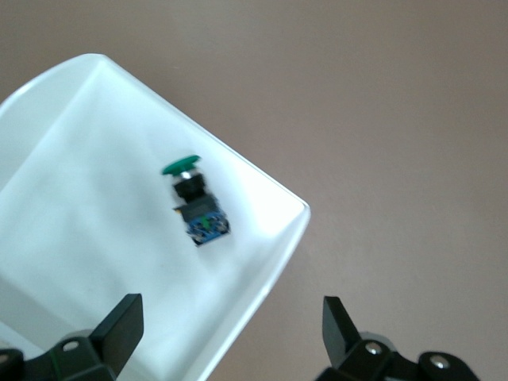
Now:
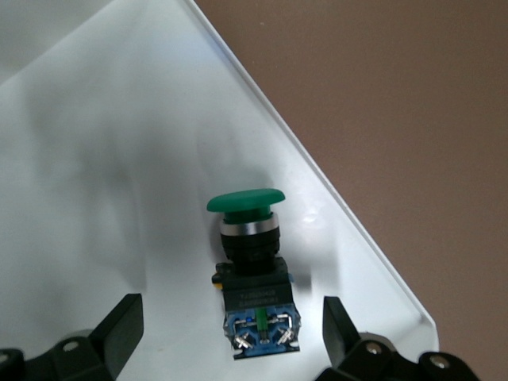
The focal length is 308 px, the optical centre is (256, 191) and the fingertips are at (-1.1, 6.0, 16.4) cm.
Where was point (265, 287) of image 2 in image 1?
[202, 205]
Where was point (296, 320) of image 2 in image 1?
[223, 217]
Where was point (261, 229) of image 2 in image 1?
[191, 176]
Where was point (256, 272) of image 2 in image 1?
[195, 198]
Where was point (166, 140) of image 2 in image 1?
[132, 148]
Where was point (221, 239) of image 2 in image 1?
[174, 188]
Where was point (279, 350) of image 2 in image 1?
[217, 235]
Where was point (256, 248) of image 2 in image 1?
[191, 185]
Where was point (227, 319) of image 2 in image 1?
[187, 226]
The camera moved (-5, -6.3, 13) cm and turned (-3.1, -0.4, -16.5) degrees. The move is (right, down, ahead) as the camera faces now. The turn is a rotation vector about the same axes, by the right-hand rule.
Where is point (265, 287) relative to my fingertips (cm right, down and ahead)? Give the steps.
Match in image 1: (202, 205)
Lens distortion: small
With the camera's turn undone = (202, 205) rotated by (3.1, 0.4, 16.5) degrees = (205, 173)
Shift in y = 173 - 287 = -114 px
Pixels from centre = 173 - 191 = -18 px
Depth = (focal length * move down - pixels from centre * move ahead) / shift = (308 * (-6.3) - (-18) * 13) / (-114) = (-1940.4 - (-234)) / (-114) = -1706.4 / (-114) = 15.0 cm
Right of the camera = (x - centre x) * depth / focal length = (265 - 256) * 15.0 / 308 = 0.4 cm
Down from the camera = (y - centre y) * depth / focal length = (287 - 191) * 15.0 / 308 = 4.7 cm
From the fingertips = (right, down, depth) - fingertips = (0.4, 4.7, 15.0) - (-1.1, 6.0, 16.4) = (1.5, -1.3, -1.4) cm
Between the fingers? maybe
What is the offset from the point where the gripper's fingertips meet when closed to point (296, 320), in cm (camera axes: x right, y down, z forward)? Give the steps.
Match in image 1: (223, 217)
Lens distortion: small
With the camera's turn undone = (223, 217) rotated by (3.1, 0.4, 16.5) degrees = (222, 190)
Shift in y = 190 - 320 = -130 px
Pixels from centre = 190 - 191 = -1 px
Depth = (focal length * move down - pixels from centre * move ahead) / shift = (308 * (-6.3) - (-1) * 13) / (-130) = (-1940.4 - (-13)) / (-130) = -1927.4 / (-130) = 14.8 cm
Right of the camera = (x - centre x) * depth / focal length = (296 - 256) * 14.8 / 308 = 1.9 cm
Down from the camera = (y - centre y) * depth / focal length = (320 - 191) * 14.8 / 308 = 6.2 cm
From the fingertips = (right, down, depth) - fingertips = (1.9, 6.2, 14.8) - (-1.1, 6.0, 16.4) = (3.0, 0.2, -1.6) cm
Between the fingers? maybe
